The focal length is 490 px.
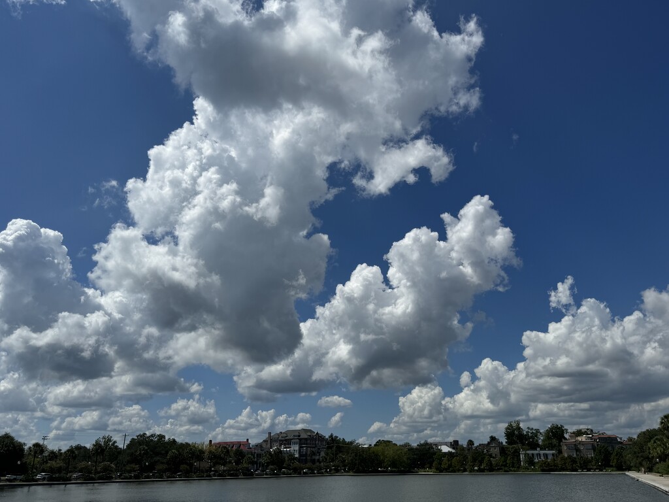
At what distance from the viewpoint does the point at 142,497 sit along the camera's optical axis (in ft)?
224

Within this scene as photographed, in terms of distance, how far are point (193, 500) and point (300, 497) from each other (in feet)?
48.1

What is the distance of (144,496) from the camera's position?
70.8 meters

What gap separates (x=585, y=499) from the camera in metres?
57.7

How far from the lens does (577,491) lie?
71688mm

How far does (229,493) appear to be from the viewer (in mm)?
76062

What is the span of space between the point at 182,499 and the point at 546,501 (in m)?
46.5

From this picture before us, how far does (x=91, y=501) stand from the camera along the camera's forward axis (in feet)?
202

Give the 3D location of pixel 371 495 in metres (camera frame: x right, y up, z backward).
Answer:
(5.34, -35.41, -70.44)

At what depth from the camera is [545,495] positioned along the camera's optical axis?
65250mm

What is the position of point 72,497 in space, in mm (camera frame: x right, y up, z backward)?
(-36453, -34360, -67812)

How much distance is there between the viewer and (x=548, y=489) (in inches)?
2997

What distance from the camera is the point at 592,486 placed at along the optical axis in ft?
261

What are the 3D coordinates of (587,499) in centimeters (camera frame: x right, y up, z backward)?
(2994, -2940, -5756)

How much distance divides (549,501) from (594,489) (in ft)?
69.7
